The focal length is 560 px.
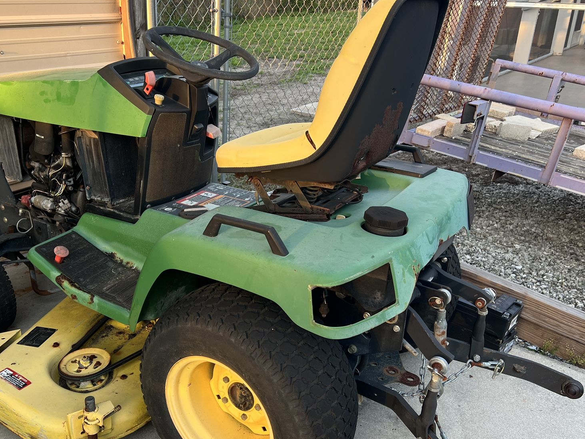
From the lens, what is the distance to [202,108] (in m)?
2.75

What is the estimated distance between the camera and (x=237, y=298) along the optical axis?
1807 millimetres

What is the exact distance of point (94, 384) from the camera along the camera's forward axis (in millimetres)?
2260

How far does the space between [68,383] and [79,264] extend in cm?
55

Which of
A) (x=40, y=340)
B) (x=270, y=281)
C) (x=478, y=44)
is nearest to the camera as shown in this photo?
(x=270, y=281)

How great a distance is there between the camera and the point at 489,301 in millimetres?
2116

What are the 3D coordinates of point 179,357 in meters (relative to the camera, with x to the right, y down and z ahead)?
(-0.38, 0.47, 1.86)

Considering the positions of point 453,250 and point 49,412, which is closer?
point 49,412

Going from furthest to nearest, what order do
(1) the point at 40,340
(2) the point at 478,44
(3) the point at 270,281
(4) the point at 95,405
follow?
(2) the point at 478,44, (1) the point at 40,340, (4) the point at 95,405, (3) the point at 270,281

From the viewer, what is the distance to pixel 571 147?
479 cm

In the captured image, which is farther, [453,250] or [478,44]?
[478,44]

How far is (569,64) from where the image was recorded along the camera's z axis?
1057cm

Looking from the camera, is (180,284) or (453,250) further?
(453,250)

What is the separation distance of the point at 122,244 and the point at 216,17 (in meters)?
2.15

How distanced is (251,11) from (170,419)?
5.43 metres

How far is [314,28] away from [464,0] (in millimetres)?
2259

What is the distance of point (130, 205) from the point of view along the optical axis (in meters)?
2.69

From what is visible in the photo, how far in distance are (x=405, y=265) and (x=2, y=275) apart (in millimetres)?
2026

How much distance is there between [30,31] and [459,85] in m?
3.03

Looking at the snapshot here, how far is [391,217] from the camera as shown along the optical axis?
6.06 feet

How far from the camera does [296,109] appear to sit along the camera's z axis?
7.11 metres

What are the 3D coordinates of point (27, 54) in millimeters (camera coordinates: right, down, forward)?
(-1711, -1064, 3562)

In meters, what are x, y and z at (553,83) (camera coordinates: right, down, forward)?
(2.23, -1.17, 4.99)
